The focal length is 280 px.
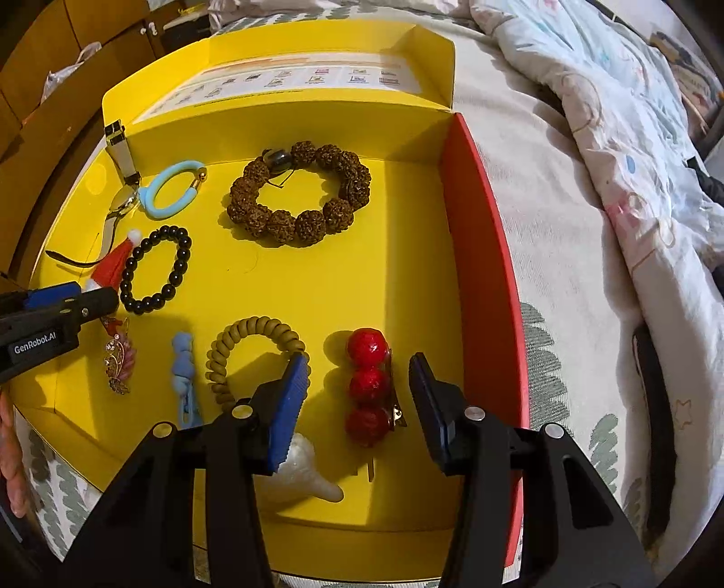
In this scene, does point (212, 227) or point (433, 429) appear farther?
point (212, 227)

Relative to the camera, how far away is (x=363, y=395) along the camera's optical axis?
11.6 centimetres

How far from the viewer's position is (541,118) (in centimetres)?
24.4

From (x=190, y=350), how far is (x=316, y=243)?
0.322 ft

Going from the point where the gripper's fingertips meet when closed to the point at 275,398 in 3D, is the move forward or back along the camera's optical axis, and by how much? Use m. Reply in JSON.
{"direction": "back", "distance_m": 0.045}

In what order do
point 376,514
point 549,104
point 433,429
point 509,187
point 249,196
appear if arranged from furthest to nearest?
point 549,104
point 509,187
point 249,196
point 376,514
point 433,429

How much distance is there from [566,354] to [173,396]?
247mm

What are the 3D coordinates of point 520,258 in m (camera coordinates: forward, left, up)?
(0.173, -0.115, 0.023)

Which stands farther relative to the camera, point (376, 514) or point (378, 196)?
point (378, 196)

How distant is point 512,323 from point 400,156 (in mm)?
160

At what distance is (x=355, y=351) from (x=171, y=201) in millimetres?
197

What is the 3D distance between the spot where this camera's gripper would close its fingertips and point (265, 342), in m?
0.05

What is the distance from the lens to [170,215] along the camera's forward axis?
0.587 ft

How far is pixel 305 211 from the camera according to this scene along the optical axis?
0.510 ft

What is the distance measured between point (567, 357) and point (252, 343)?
0.20 meters

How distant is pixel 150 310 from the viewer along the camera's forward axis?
0.14 meters

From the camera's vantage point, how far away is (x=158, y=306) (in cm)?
14.5

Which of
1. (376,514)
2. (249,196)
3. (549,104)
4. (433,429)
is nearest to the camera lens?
(433,429)

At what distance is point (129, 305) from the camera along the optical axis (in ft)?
0.47

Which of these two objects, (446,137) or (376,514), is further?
(446,137)

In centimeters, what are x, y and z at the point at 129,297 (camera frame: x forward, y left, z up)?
(14.6, 15.7, -0.5)

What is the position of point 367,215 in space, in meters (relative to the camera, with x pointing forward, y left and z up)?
(0.178, -0.007, 0.049)

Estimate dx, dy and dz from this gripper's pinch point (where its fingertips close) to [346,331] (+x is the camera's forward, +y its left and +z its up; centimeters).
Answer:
(1.5, 0.7, 1.5)

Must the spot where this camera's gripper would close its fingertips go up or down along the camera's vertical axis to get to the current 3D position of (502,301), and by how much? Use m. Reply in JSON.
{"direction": "up", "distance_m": 0.032}

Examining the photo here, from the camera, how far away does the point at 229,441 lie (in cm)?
6.2

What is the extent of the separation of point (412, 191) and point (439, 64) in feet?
0.40

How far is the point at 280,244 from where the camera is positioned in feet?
0.55
